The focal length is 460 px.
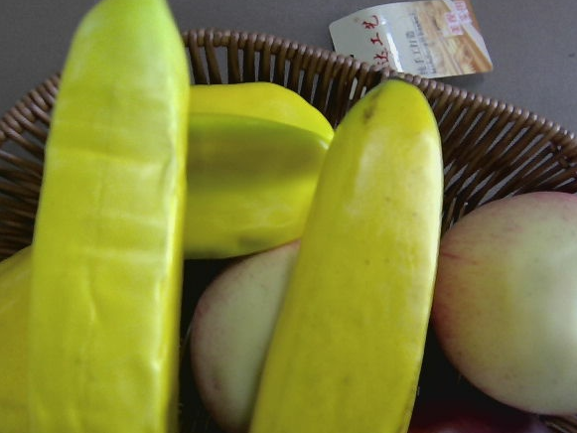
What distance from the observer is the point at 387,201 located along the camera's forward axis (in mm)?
97

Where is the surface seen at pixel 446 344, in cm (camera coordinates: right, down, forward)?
(6.0, 4.8, 17.5)

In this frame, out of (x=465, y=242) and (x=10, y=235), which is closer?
(x=465, y=242)

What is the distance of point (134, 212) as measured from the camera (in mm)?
109

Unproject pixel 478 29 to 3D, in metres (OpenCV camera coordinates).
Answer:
(0.094, -0.092, 0.227)

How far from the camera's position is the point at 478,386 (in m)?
0.170

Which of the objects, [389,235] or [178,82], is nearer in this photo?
[389,235]

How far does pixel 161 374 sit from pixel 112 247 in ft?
0.104

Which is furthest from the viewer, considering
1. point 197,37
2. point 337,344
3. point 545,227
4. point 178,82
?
point 197,37

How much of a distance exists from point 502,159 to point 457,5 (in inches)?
3.43

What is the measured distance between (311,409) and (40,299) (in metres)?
0.066

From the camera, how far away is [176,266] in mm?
114

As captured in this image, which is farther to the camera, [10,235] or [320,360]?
[10,235]

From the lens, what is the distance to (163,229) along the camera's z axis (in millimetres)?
111

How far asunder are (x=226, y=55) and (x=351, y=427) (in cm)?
14.4

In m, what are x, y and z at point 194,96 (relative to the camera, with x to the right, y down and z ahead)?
(-0.033, -0.042, 0.161)

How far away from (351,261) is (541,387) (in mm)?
97

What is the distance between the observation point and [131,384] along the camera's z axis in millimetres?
105

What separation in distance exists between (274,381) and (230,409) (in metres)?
0.042

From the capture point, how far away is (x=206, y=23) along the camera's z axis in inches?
8.79

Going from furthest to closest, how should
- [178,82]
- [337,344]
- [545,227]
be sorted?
[545,227]
[178,82]
[337,344]

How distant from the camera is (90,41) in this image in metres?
0.117

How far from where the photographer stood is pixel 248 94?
0.163 meters
